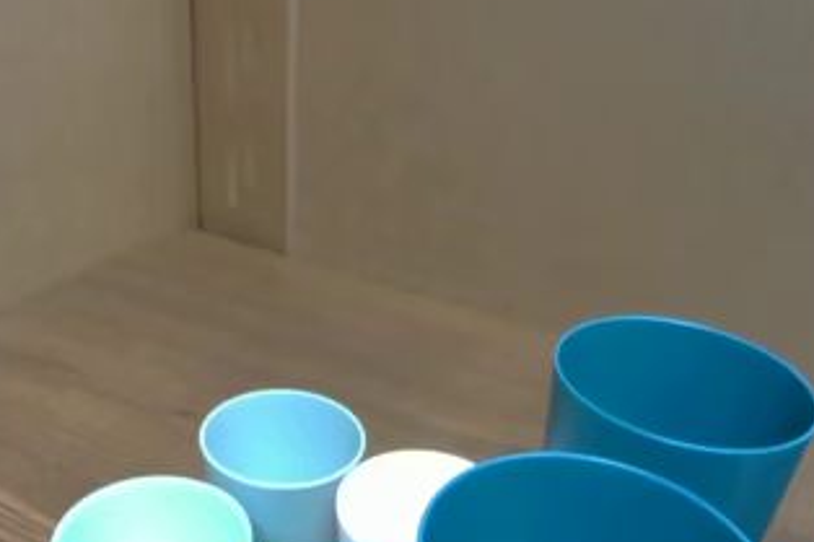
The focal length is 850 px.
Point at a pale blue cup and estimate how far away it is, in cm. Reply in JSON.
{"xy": [281, 436], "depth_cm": 42.9}
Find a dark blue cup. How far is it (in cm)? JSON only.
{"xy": [677, 403], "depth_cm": 34.0}
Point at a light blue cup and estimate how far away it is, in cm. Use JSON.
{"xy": [154, 538], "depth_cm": 36.2}
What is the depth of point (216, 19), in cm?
72.3
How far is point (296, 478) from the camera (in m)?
0.436
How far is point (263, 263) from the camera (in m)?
0.769
